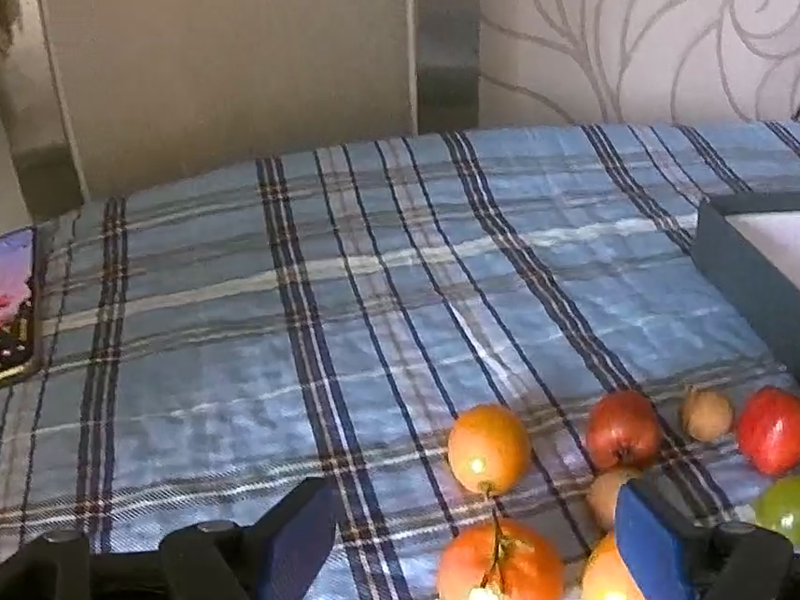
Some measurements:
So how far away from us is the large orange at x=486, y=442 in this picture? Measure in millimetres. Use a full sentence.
Relative to the camera, the large orange at x=486, y=442 sits at a depth of 247 millimetres.

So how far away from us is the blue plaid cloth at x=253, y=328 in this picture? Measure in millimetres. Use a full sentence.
Relative to the camera, the blue plaid cloth at x=253, y=328 sits at a depth of 337 millimetres.

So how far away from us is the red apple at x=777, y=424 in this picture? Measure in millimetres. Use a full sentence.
Relative to the camera, the red apple at x=777, y=424 sits at a depth of 250 millimetres.

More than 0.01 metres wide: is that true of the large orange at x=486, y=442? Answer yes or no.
Yes.

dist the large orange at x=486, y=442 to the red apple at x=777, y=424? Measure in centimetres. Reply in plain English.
Straight-line distance, the large orange at x=486, y=442 to the red apple at x=777, y=424: 11 centimetres.

